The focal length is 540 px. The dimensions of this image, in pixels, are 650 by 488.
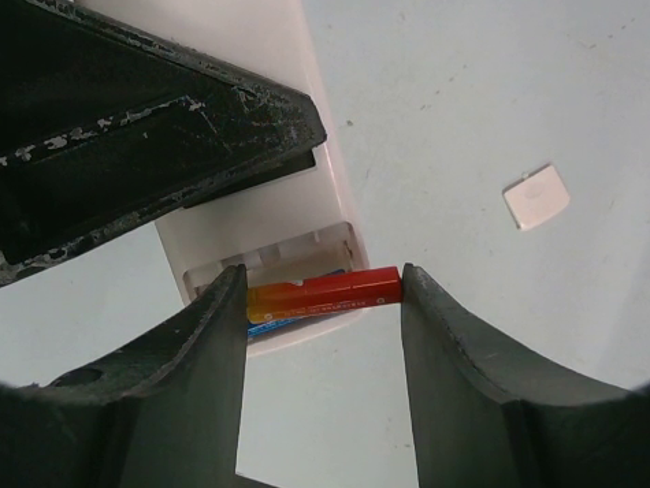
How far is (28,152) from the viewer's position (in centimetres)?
11.5

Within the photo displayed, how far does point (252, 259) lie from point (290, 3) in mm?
67

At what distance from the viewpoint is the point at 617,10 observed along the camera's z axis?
0.41 m

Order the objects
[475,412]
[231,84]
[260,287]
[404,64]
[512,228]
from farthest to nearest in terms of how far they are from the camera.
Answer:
[512,228] > [404,64] > [260,287] > [231,84] > [475,412]

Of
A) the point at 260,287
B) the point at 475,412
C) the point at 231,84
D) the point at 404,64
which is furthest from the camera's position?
the point at 404,64

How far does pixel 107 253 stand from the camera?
1.091 feet

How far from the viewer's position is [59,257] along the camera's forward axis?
0.11m

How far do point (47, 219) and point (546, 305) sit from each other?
378mm

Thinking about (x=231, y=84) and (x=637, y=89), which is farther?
(x=637, y=89)

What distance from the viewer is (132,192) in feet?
0.40

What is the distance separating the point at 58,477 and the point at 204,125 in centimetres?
8.6

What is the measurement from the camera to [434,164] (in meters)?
0.38

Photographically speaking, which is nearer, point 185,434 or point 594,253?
point 185,434

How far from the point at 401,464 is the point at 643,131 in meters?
0.32

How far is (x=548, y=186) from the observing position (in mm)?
401

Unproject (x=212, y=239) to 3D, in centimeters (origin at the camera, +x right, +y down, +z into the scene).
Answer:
(-3.0, -0.1, 14.6)

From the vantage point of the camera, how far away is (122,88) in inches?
4.54

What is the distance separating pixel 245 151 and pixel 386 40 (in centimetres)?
27.6

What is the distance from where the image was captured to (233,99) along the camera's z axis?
122 millimetres

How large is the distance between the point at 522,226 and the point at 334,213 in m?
0.29

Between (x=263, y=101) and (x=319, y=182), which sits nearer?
(x=263, y=101)

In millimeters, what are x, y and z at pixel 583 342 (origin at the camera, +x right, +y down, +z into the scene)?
(204, 78, 422)

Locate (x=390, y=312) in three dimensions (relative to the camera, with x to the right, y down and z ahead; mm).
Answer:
(46, 48, 382)
